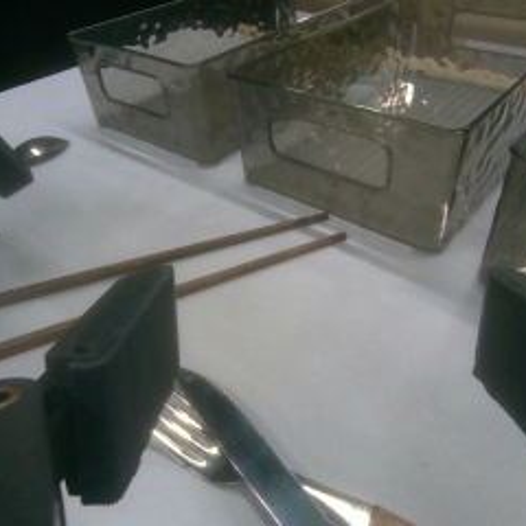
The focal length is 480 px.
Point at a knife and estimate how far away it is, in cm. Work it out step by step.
Position in the image: (272, 485)
Edge pixels: (235, 464), (264, 441)
Span in the image = sqrt((264 - 235)**2 + (464 - 441)**2) = 37 px
True span ~ 1.3 cm
Distance from the camera = focal length * true span / span in the image = 480 * 1.3 / 37 = 16.9 cm
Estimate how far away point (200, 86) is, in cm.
31.9
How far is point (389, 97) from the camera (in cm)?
43.5
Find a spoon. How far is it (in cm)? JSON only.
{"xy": [38, 147], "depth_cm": 39.2}
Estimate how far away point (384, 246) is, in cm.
27.8
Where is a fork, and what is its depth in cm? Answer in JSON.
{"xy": [183, 437], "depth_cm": 19.4}
